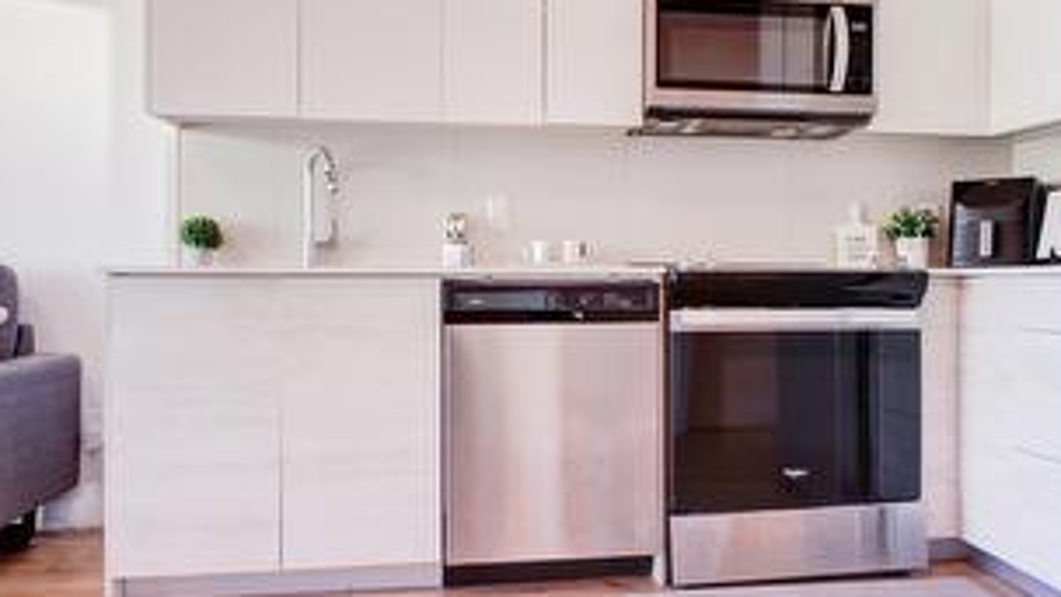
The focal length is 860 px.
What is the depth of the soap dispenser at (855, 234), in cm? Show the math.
Edge pixels: (857, 202), (857, 267)
Physical span ~ 22.7 cm
Apparent span = 267 - 202 = 65 px
Distance = focal length * physical span / apparent span = 860 * 22.7 / 65 = 300.3 cm
